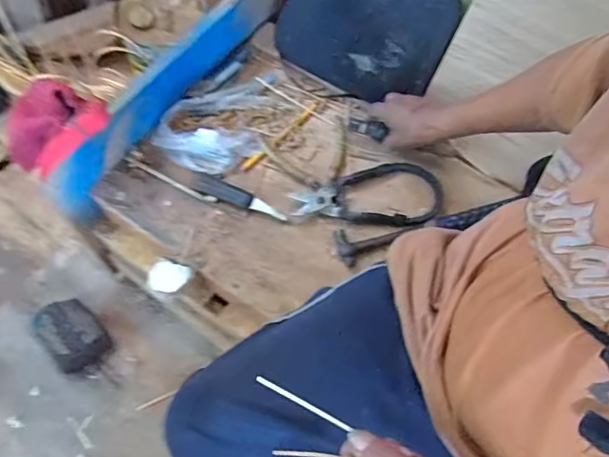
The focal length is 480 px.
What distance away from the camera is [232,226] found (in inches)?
25.13

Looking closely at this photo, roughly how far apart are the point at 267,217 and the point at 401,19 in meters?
0.320

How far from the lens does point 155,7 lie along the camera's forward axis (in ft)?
2.916

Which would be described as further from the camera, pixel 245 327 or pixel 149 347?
pixel 149 347

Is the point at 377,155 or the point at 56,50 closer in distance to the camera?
the point at 377,155

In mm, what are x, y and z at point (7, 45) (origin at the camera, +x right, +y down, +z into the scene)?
(-658, -404, 1057)

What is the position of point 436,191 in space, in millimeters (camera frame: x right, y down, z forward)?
(194, -55, 703)

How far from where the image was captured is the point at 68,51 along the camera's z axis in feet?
3.370

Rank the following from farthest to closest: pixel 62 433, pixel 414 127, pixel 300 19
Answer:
1. pixel 62 433
2. pixel 300 19
3. pixel 414 127

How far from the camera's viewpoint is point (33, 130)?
576 millimetres

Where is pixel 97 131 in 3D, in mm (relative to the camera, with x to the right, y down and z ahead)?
(-247, -116, 573)

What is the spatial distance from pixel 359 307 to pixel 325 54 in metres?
0.380

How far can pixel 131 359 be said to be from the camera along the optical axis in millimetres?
837

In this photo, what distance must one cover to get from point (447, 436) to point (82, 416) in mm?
627

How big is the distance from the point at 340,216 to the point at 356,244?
0.146ft

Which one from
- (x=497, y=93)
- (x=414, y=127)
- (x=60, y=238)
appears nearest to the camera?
(x=497, y=93)

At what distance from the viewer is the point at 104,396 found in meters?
0.806

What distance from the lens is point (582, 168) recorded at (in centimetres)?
28.6

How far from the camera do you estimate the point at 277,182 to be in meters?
0.672

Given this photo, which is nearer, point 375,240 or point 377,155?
point 375,240

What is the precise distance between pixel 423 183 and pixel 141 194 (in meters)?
0.399

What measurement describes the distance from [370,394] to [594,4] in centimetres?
50.7

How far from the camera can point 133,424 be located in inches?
31.01
